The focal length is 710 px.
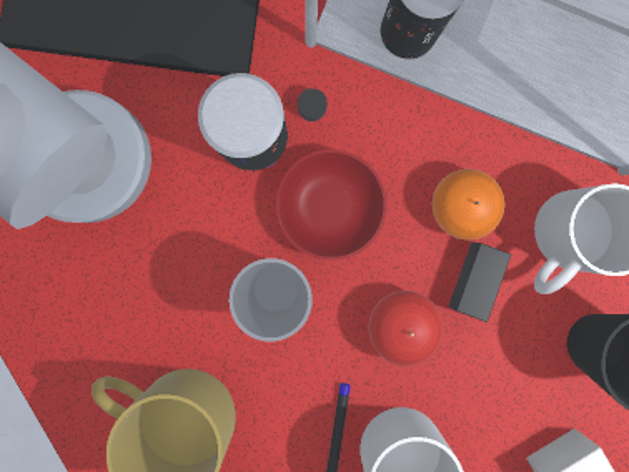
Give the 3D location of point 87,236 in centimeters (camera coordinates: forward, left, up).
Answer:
(66.0, 20.9, 0.0)

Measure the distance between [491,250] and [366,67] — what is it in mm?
206

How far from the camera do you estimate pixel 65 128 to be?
0.445m

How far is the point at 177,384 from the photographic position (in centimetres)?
59.4

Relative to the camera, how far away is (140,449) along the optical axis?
2.085 ft

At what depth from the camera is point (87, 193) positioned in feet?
2.049

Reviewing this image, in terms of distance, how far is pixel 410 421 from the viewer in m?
0.616

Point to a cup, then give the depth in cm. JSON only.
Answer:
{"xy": [270, 299], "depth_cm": 65.8}

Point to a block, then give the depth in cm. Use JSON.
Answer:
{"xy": [480, 281], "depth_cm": 62.7}

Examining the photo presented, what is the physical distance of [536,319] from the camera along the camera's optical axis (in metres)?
0.664

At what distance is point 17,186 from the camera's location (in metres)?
0.436

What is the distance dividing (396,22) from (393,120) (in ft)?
0.375

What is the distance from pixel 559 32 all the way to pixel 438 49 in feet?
0.383

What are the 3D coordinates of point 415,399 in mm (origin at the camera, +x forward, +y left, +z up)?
(664, -94, -152)

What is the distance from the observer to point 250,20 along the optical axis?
63.9cm
